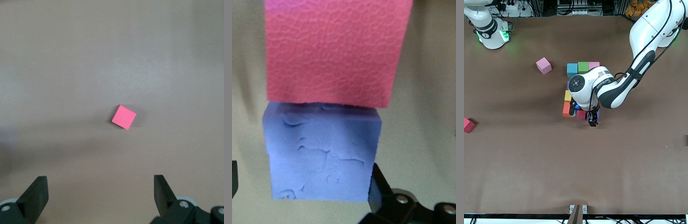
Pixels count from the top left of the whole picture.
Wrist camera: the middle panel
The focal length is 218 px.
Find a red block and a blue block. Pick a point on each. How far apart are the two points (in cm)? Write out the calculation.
Red block: at (336, 39), depth ~ 9.1 cm
Blue block: at (321, 157), depth ~ 11.5 cm
Offset in the image plane ~ 5.7 cm
Depth offset = 11.5 - 9.1 = 2.4 cm
Total distance = sqrt(offset in the image plane**2 + depth offset**2) = sqrt(5.7**2 + 2.4**2) = 6.2 cm
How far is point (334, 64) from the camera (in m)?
0.096
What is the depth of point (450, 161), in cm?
19.3
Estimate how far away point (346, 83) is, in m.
0.099
